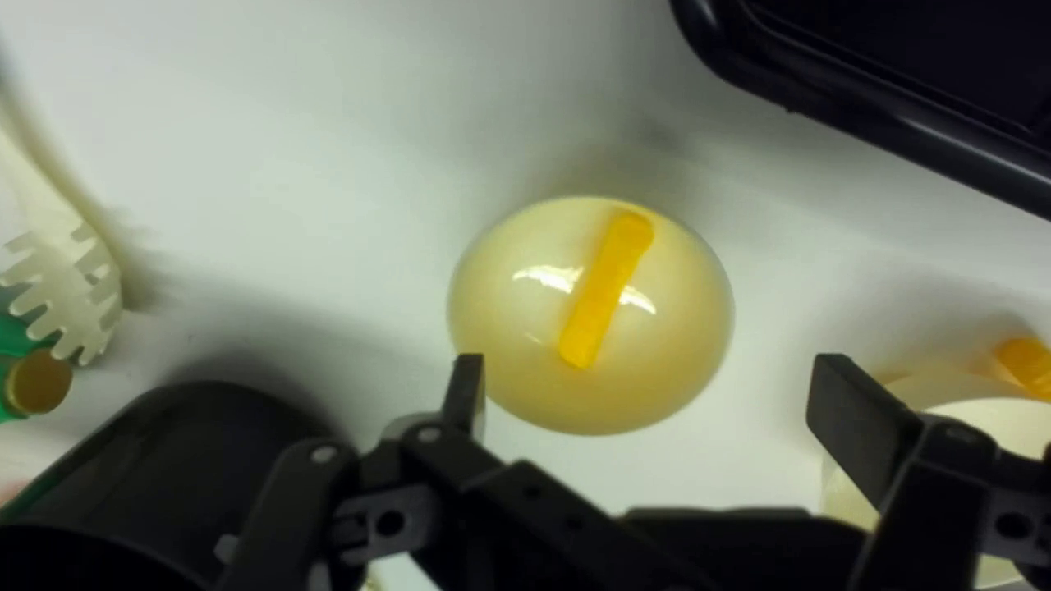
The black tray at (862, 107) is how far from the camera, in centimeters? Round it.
14 cm
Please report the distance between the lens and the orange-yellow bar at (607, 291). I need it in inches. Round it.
8 in
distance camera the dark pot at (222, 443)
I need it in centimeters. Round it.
22 cm
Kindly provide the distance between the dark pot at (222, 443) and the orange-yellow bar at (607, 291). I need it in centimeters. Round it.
15 cm
